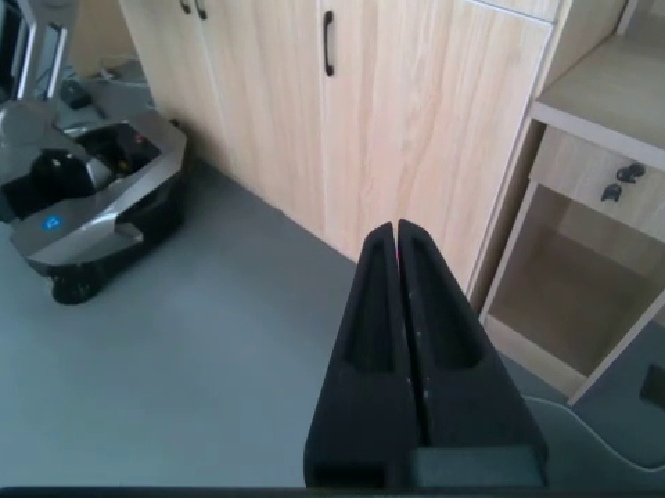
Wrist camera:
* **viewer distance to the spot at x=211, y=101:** 124.2 cm
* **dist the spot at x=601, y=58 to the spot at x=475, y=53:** 23.6 cm
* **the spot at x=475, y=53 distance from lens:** 67.4 cm
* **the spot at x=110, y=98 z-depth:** 174.6 cm
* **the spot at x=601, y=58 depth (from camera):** 73.6 cm
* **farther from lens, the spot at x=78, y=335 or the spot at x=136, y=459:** The spot at x=78, y=335
